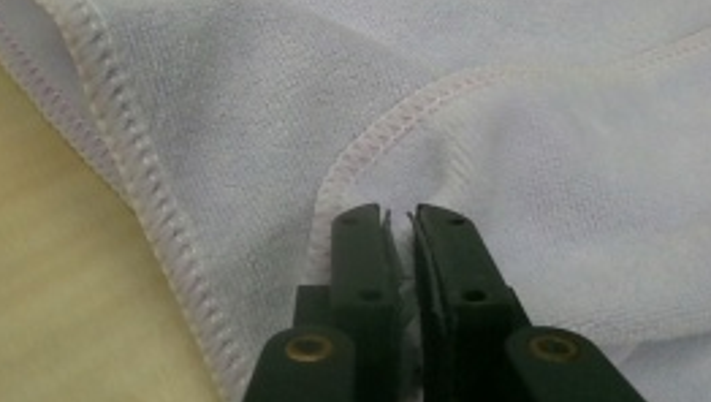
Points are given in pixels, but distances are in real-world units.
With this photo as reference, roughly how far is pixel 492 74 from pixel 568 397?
0.10m

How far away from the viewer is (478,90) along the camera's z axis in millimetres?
139

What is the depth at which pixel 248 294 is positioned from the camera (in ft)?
0.33

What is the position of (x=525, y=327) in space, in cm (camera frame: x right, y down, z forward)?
(2.1, 1.6, 7.4)

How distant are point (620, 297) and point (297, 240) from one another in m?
0.07

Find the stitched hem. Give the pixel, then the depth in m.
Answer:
[364,148], 0.121 m

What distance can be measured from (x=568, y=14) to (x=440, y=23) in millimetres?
41

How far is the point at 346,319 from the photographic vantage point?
77mm

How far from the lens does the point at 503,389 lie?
0.07 m

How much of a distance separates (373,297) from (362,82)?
0.207 feet

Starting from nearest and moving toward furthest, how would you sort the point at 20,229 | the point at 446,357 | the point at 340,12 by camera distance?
the point at 446,357 → the point at 20,229 → the point at 340,12

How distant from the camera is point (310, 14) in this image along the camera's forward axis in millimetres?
137

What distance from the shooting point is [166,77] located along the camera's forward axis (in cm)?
11.0

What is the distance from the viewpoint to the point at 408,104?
130 mm

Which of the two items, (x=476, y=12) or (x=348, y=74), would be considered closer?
(x=348, y=74)

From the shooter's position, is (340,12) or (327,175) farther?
(340,12)

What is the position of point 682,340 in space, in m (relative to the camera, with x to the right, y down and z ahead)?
(0.074, 0.032, 0.133)

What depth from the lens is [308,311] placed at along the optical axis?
8.4 centimetres
